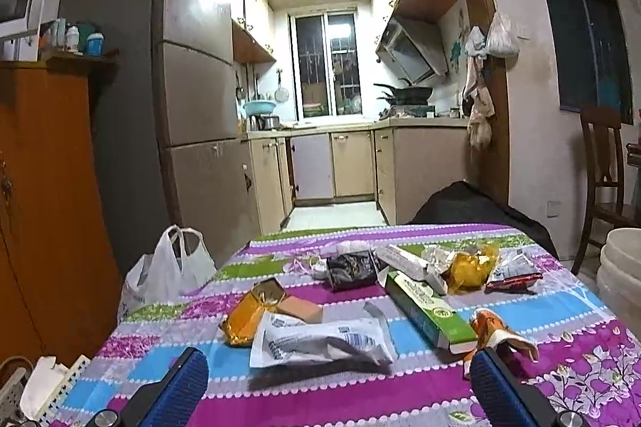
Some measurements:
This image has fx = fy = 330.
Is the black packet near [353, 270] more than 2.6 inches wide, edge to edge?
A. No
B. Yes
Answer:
A
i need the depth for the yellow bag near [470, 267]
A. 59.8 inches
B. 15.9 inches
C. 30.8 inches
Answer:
B
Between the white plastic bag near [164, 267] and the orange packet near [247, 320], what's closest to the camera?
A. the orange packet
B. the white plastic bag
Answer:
A
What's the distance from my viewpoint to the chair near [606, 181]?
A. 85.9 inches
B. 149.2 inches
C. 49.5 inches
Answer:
C
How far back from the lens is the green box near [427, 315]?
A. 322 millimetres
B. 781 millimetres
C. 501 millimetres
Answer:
A
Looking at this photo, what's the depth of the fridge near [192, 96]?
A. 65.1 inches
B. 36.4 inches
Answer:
B
